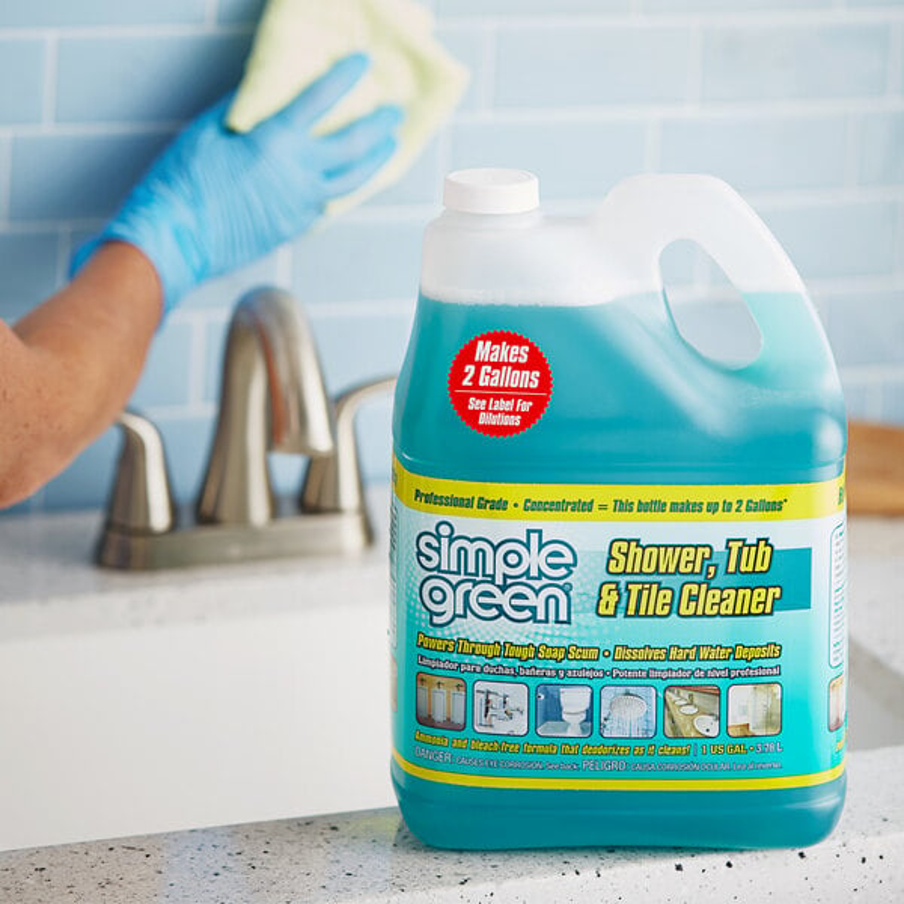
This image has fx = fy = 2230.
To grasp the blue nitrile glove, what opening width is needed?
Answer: Something like 100 millimeters.
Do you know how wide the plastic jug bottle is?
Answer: I'd put it at 191 millimeters.
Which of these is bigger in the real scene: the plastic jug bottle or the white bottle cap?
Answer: The plastic jug bottle is bigger in reality.
